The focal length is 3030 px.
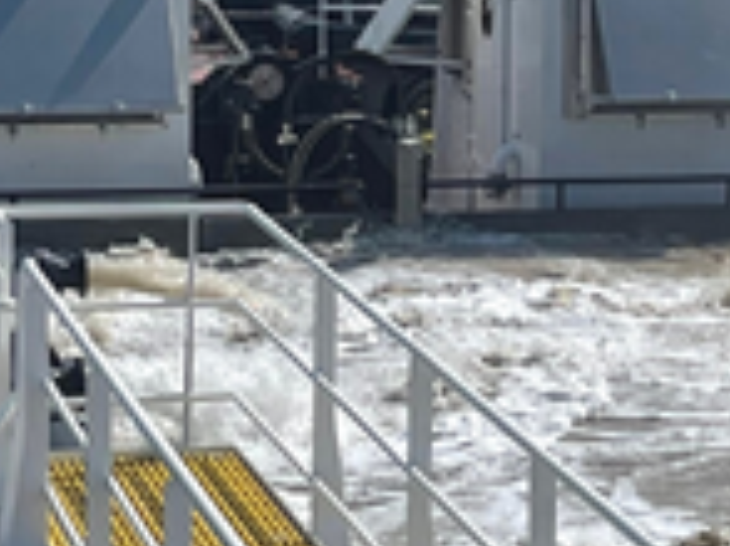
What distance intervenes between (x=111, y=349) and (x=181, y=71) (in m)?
2.56

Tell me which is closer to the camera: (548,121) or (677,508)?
(677,508)

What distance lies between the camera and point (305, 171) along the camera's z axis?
53.1ft

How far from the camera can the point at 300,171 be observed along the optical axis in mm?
16135

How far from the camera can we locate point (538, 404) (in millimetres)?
12285

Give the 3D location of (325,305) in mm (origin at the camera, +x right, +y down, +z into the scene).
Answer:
(-107, 88, 8366)

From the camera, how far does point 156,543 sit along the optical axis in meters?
8.06

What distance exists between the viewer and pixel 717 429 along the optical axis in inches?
467

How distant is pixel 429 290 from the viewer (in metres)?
14.2

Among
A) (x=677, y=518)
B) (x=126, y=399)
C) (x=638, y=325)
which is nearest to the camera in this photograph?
(x=126, y=399)

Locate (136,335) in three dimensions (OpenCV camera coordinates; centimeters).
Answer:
(-99, 27, 1345)

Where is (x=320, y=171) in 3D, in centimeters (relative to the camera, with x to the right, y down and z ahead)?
(-23, -54, 1628)

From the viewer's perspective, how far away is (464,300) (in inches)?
553

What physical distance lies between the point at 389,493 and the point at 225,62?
7011 mm

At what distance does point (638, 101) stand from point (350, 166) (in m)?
1.79

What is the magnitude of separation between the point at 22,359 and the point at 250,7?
12932 millimetres

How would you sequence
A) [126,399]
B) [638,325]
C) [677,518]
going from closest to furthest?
[126,399] → [677,518] → [638,325]

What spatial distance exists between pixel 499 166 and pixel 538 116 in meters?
0.36

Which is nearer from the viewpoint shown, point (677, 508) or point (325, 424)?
point (325, 424)

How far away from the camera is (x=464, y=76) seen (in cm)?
1680

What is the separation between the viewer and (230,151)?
16.6 m

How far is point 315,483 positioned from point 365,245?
23.1 feet
